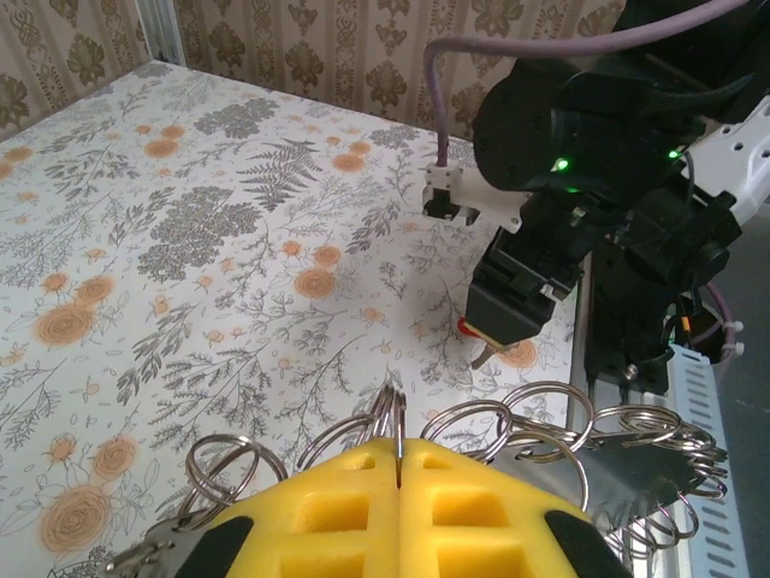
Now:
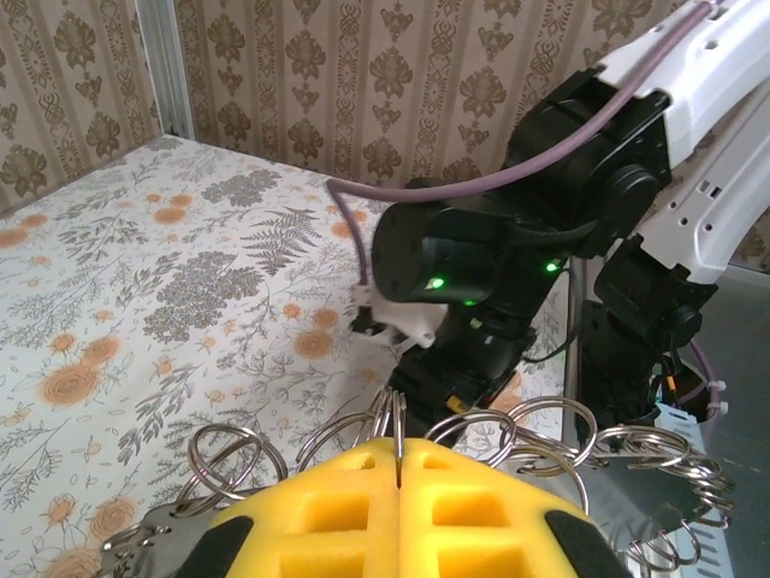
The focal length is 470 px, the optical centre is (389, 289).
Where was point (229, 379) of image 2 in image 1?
[227, 319]
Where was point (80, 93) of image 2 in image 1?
[55, 11]
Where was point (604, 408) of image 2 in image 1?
[615, 349]
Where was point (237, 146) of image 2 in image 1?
[231, 73]
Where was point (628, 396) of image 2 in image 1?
[641, 337]
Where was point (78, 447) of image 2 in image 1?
[76, 387]
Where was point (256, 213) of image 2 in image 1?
[253, 146]
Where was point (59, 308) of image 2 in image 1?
[50, 247]
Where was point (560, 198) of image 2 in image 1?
moved
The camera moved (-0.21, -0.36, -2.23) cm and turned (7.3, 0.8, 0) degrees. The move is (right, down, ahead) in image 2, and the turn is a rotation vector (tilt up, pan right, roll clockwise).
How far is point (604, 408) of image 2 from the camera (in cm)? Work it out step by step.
In image 1: (615, 349)
Lens distortion: small
With the camera's turn undone = (615, 349) rotated by (-7.3, -0.8, 0) degrees = (612, 411)
Parallax in x = 612 - 604 = 8 px, too small to triangulate
Depth ≈ 44.9 cm
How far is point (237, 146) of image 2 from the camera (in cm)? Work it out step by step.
In image 1: (231, 73)
Lens distortion: small
With the camera's turn undone = (231, 73) rotated by (-7.3, -0.8, 0) degrees = (231, 141)
Parallax in x = 231 - 237 = -6 px, too small to triangulate
Depth ≈ 87.6 cm
